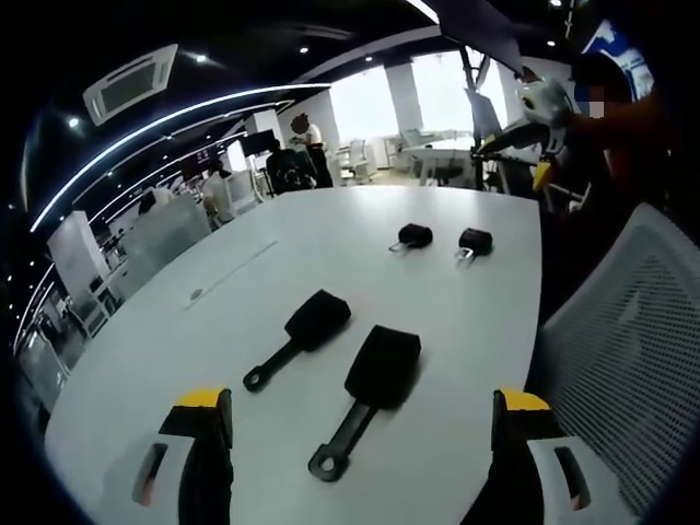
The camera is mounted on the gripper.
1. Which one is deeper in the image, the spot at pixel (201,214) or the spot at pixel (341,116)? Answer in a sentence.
That's the spot at pixel (341,116).
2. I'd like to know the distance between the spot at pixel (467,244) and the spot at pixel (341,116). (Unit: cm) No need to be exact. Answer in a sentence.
My estimate is 477 cm.
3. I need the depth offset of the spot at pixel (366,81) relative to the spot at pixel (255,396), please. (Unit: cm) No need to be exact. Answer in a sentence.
The spot at pixel (366,81) is farther by 289 cm.
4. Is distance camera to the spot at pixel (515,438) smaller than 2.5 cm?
no
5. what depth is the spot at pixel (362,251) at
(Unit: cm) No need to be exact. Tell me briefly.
41 cm or so.
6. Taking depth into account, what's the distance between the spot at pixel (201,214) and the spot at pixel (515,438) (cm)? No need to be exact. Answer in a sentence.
It's about 125 cm.
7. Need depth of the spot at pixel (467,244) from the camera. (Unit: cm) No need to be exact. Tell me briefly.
Close to 35 cm.
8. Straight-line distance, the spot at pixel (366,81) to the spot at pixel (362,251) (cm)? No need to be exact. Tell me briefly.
Somewhere around 446 cm.
